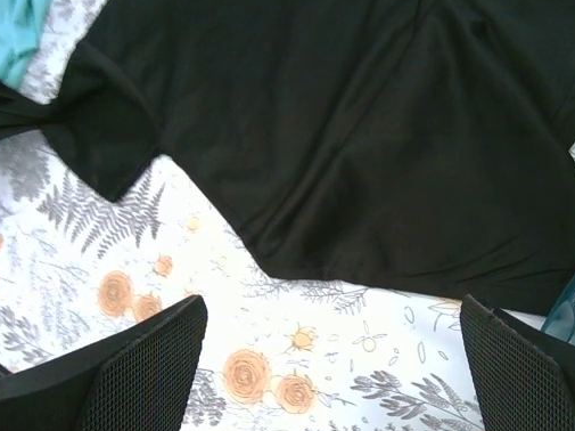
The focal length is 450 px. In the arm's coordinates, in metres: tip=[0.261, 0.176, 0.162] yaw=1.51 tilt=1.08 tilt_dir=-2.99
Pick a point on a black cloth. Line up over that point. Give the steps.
Black cloth: pixel (377, 122)
Spot straight below the gripper: (421, 314)
Offset right in the picture ≈ -0.026 m
Offset up in the picture ≈ 0.133 m
Picture right, in the arm's axes = (cos(yaw), sin(yaw)) = (cos(1.51), sin(1.51)) = (0.061, 0.998)
Picture up, in the arm's axes = (-sin(yaw), cos(yaw)) = (-0.998, 0.061)
Move = offset right × picture right + offset up × picture up = -0.026 × (0.061, 0.998) + 0.133 × (-0.998, 0.061) = (-0.134, -0.018) m
Target = tip + move = (0.261, 0.176) + (-0.134, -0.018) = (0.127, 0.158) m
Length of the move = √((-0.134)² + (-0.018)²) = 0.135 m
Lined up before moving (within 0.02 m)? 0.135 ≥ 0.02, so no
